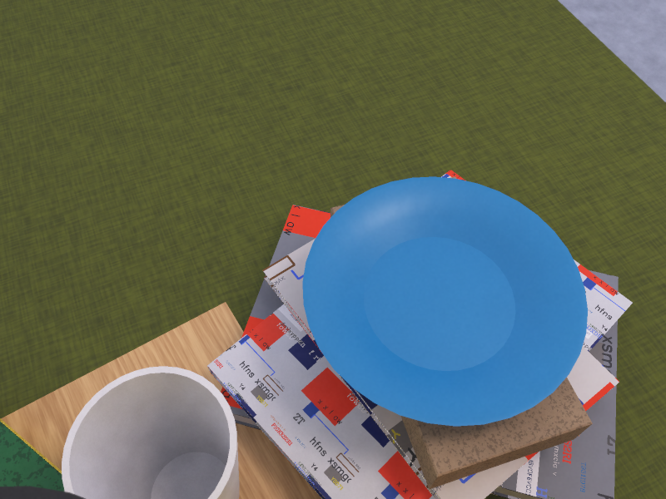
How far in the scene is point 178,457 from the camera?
33.7 centimetres

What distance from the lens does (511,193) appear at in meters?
0.445

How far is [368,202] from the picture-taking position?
0.334m

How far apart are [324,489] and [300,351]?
0.076 m

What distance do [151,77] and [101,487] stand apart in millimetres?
349

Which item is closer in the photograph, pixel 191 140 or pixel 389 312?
pixel 389 312

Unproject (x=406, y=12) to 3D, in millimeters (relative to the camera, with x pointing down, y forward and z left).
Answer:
(-218, 559, -68)

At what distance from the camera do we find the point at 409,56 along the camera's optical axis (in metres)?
0.525

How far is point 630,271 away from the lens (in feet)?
1.342

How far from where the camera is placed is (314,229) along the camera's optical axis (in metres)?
0.403

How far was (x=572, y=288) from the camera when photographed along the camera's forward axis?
30.5cm

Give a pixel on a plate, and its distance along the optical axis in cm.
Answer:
[444,301], 31.6 cm

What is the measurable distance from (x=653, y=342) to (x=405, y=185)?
19.0 cm

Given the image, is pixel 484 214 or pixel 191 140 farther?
pixel 191 140

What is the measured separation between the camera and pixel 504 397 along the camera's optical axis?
0.906 ft

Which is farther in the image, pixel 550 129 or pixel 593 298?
pixel 550 129

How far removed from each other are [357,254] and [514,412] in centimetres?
11.2

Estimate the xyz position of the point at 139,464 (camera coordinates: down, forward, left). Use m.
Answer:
(0.109, 0.310, 0.098)
